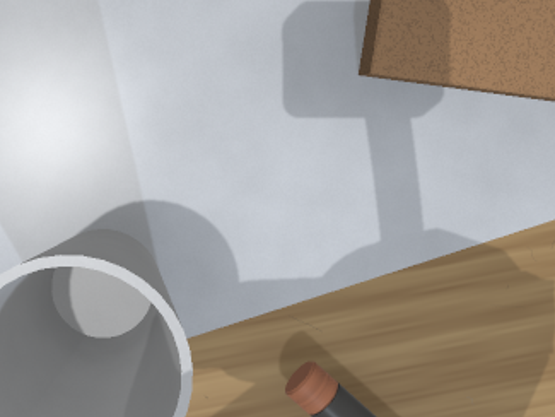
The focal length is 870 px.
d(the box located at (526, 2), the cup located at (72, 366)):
207 millimetres
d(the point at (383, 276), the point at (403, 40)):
93 millimetres
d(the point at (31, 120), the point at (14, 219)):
39 millimetres
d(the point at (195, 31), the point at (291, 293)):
109 millimetres
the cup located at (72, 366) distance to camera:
302 millimetres
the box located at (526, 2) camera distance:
321 millimetres
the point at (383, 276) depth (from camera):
351 millimetres
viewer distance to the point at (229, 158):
337 millimetres
